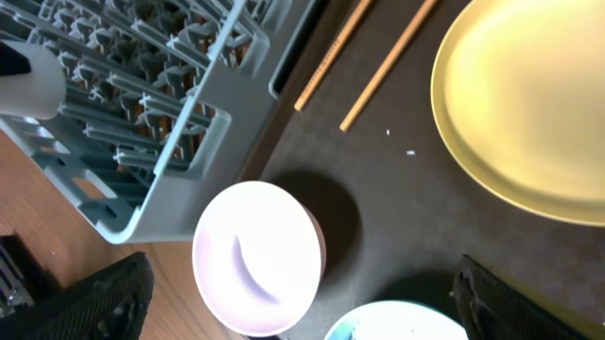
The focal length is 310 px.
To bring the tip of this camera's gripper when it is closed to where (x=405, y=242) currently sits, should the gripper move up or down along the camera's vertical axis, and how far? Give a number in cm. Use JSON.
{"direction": "down", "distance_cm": 2.3}

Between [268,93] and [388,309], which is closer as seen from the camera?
[388,309]

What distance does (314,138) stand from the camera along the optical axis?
0.284 meters

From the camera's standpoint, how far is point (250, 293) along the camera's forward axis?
0.904ft

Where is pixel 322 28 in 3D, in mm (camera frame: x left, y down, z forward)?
(-22, -132, 287)

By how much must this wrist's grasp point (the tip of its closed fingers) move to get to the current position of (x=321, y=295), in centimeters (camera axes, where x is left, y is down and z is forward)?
(-1.9, 7.4, 16.9)

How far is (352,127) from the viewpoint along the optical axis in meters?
0.271

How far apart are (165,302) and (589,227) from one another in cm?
37.8

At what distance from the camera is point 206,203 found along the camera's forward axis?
11.08 inches

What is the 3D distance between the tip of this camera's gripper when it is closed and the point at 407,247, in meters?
0.171

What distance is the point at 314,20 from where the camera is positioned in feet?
0.922

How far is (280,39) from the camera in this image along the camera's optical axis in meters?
0.260

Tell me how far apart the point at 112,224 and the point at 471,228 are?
0.281 m

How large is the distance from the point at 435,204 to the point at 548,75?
120mm

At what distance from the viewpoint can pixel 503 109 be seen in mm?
223

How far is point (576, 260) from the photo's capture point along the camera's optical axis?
19.9cm

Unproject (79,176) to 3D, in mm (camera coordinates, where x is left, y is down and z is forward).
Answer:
(216, 7, 299)

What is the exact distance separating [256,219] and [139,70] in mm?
244

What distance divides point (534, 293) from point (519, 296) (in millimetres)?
184

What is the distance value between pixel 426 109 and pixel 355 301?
0.168 meters

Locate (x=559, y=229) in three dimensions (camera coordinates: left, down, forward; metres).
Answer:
(-0.174, 0.041, 0.204)

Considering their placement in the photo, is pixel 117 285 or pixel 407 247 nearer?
pixel 117 285

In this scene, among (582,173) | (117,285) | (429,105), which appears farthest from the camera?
(429,105)

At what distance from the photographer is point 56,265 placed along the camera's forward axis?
1.385 feet

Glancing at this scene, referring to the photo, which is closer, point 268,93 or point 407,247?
point 407,247

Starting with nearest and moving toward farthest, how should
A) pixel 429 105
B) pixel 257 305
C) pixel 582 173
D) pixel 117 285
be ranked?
pixel 117 285
pixel 582 173
pixel 429 105
pixel 257 305

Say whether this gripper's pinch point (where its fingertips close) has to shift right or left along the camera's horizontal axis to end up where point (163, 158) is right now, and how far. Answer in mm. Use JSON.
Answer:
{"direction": "left", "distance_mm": 101}
